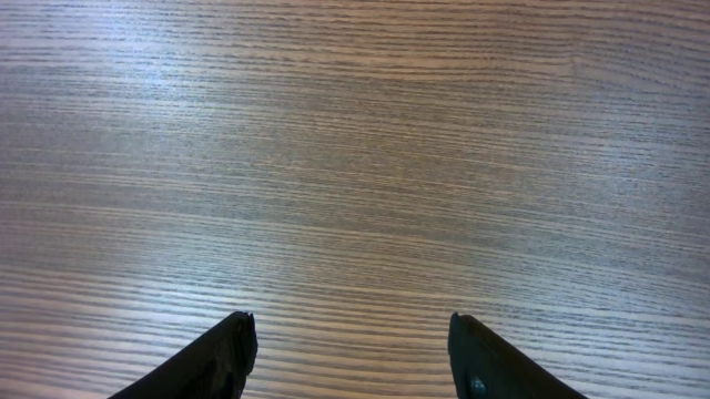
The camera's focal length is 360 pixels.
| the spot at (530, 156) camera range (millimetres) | 189 |
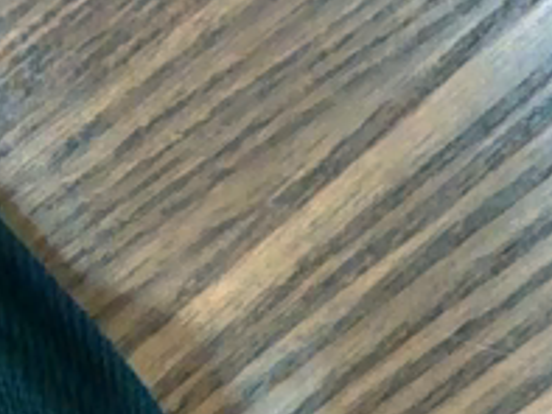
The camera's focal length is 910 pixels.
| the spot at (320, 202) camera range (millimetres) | 83 |
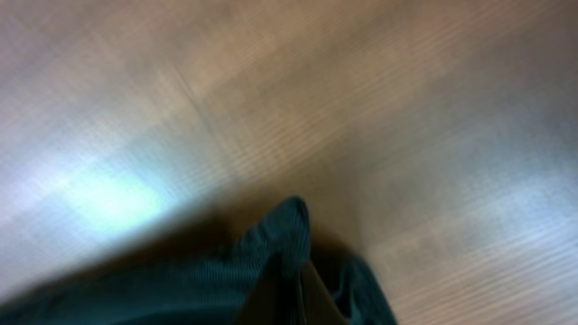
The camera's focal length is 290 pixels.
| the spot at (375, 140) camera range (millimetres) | 186 |
